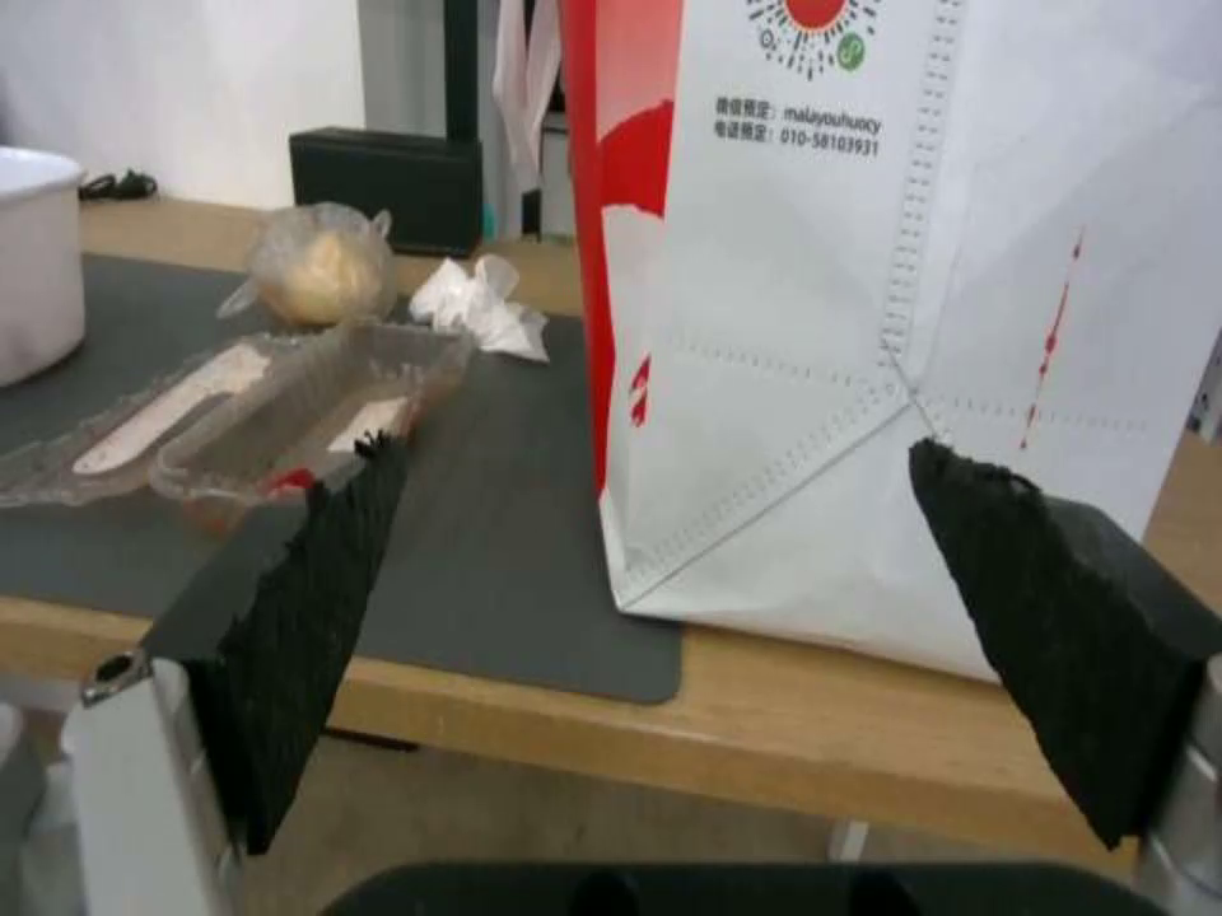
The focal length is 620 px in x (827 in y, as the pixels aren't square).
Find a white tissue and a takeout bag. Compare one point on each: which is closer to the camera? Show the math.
White tissue: at (452, 300), depth ≈ 53.7 cm
Takeout bag: at (876, 224), depth ≈ 22.2 cm
Comparison: 22.2 < 53.7
Closer to the camera: takeout bag
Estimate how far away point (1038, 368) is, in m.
0.226
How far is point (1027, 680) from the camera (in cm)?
9.5
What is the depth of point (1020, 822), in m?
0.247
